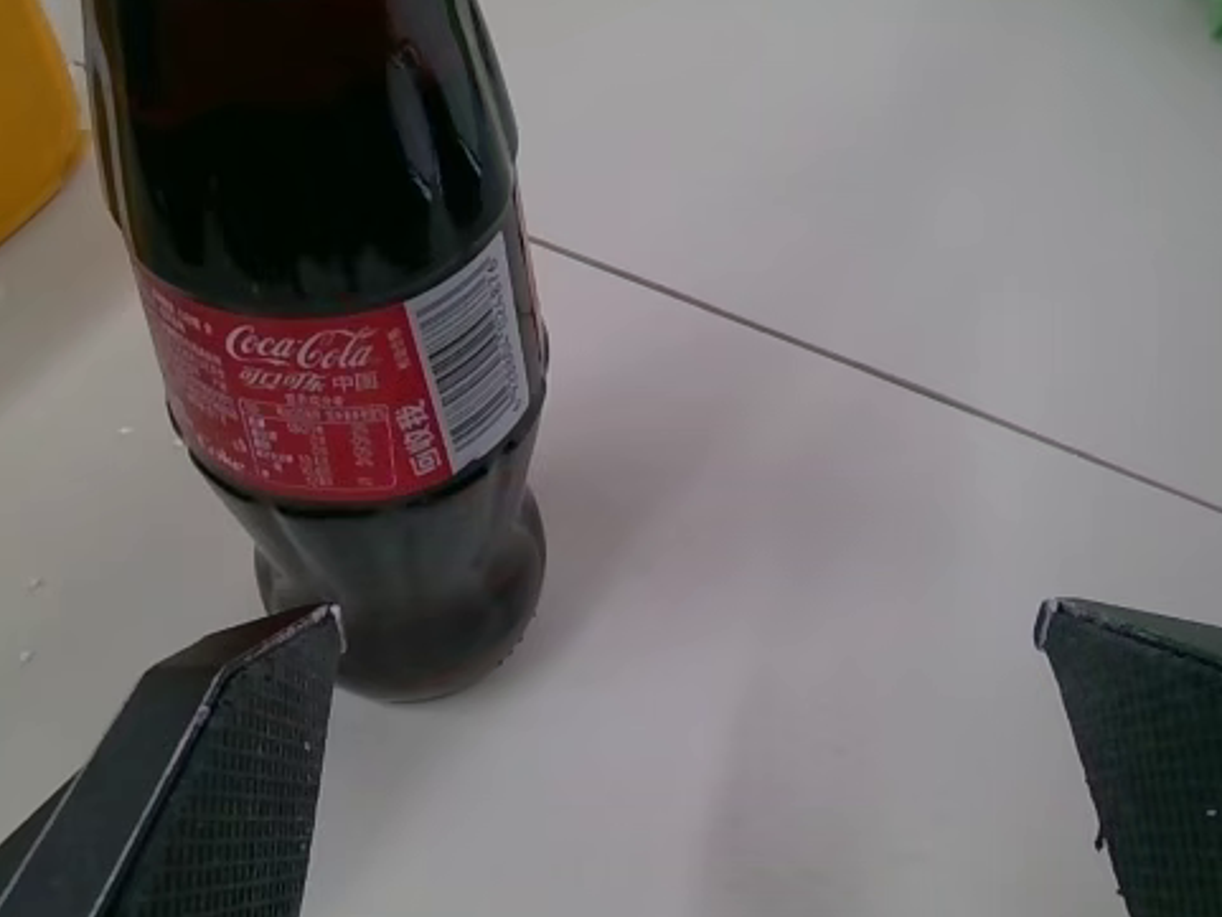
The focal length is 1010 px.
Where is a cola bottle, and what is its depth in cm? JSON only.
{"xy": [336, 295], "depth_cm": 11.2}
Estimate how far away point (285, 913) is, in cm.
8.1
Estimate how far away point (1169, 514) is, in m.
0.238
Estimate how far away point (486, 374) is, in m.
0.130
